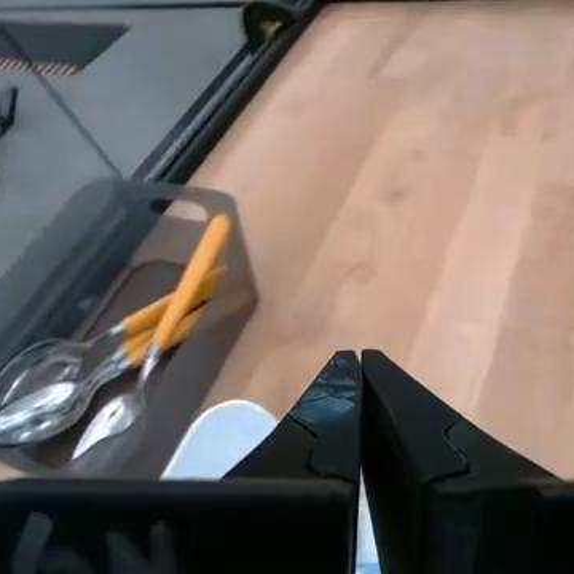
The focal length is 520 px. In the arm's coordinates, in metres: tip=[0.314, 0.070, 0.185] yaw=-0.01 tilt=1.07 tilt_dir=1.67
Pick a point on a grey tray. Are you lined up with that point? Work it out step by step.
Grey tray: at (94, 239)
Spot straight below the gripper: below the picture
Error right in the picture ≈ -0.205 m
Error up in the picture ≈ 0.233 m
Picture right, in the arm's axes = (cos(yaw), sin(yaw)) = (cos(-0.01), sin(-0.01)) = (1.000, -0.010)
Picture up, in the arm's axes = (-sin(yaw), cos(yaw)) = (0.010, 1.000)
Move = error right × picture right + error up × picture up = -0.205 × (1.000, -0.010) + 0.233 × (0.010, 1.000) = (-0.203, 0.235) m
New position = tip + move = (0.314, 0.070) + (-0.203, 0.235) = (0.111, 0.305) m
Distance to move = √((-0.203)² + 0.235²) = 0.311 m
Lined up (within 0.02 m)? 0.311 ≥ 0.02, so no
